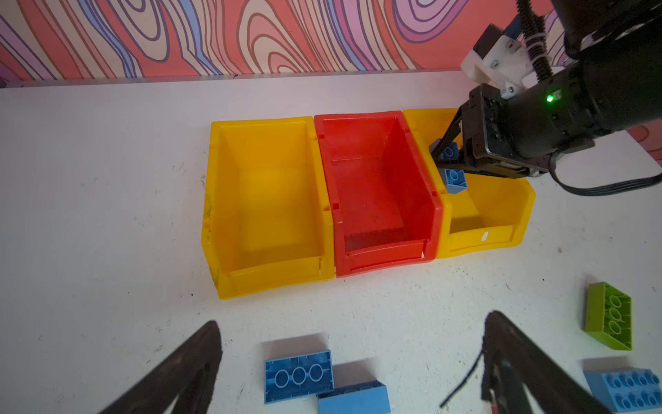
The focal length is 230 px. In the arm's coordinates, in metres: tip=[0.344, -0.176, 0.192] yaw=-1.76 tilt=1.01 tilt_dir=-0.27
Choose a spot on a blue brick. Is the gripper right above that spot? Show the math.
Blue brick: at (300, 375)
Spot straight below the gripper: (311, 346)
Offset right in the image: about -0.010 m
Offset up in the image: about -0.023 m
Image right, in the arm's axes = (cos(yaw), sin(yaw)) = (cos(-1.76), sin(-1.76)) = (-0.188, -0.982)
Image up, in the arm's axes = (-sin(yaw), cos(yaw)) = (0.982, -0.188)
Move = offset right * image right + offset up * image up = -0.010 * (-0.188, -0.982) + (-0.023) * (0.982, -0.188) = (-0.021, 0.014) m
Target = tip + move = (0.344, -0.176) + (-0.021, 0.014) = (0.323, -0.162) m
Distance to move = sqrt((-0.021)^2 + 0.014^2) = 0.025 m
Lined up (within 0.02 m)? 0.025 >= 0.02, so no
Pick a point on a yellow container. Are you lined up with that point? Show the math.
Yellow container: at (267, 222)
Spot straight below the gripper: (311, 346)
Offset right in the image: about -0.062 m
Offset up in the image: about 0.133 m
Image right, in the arm's axes = (cos(yaw), sin(yaw)) = (cos(-1.76), sin(-1.76)) = (-0.188, -0.982)
Image up, in the arm's axes = (-sin(yaw), cos(yaw)) = (0.982, -0.188)
Move = offset right * image right + offset up * image up = -0.062 * (-0.188, -0.982) + 0.133 * (0.982, -0.188) = (0.142, 0.036) m
Target = tip + move = (0.344, -0.176) + (0.142, 0.036) = (0.486, -0.140) m
Distance to move = sqrt(0.142^2 + 0.036^2) = 0.146 m
Lined up (within 0.02 m)? 0.146 >= 0.02, so no
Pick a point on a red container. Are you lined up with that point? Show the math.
Red container: at (382, 194)
Spot straight below the gripper: (311, 346)
Offset right in the image: about 0.097 m
Offset up in the image: about 0.178 m
Image right, in the arm's axes = (cos(yaw), sin(yaw)) = (cos(-1.76), sin(-1.76)) = (-0.188, -0.982)
Image up, in the arm's axes = (-sin(yaw), cos(yaw)) = (0.982, -0.188)
Move = offset right * image right + offset up * image up = 0.097 * (-0.188, -0.982) + 0.178 * (0.982, -0.188) = (0.157, -0.129) m
Target = tip + move = (0.344, -0.176) + (0.157, -0.129) = (0.501, -0.305) m
Distance to move = sqrt(0.157^2 + (-0.129)^2) = 0.203 m
Lined up (within 0.02 m)? 0.203 >= 0.02, so no
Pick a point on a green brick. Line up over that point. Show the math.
Green brick: at (603, 302)
Spot straight below the gripper: (311, 346)
Offset right in the image: about 0.349 m
Offset up in the image: about 0.038 m
Image right, in the arm's axes = (cos(yaw), sin(yaw)) = (cos(-1.76), sin(-1.76)) = (-0.188, -0.982)
Image up, in the arm's axes = (-sin(yaw), cos(yaw)) = (0.982, -0.188)
Move = offset right * image right + offset up * image up = 0.349 * (-0.188, -0.982) + 0.038 * (0.982, -0.188) = (-0.028, -0.350) m
Target = tip + move = (0.344, -0.176) + (-0.028, -0.350) = (0.316, -0.526) m
Distance to move = sqrt((-0.028)^2 + (-0.350)^2) = 0.351 m
Lined up before moving (within 0.02 m)? 0.351 >= 0.02, so no
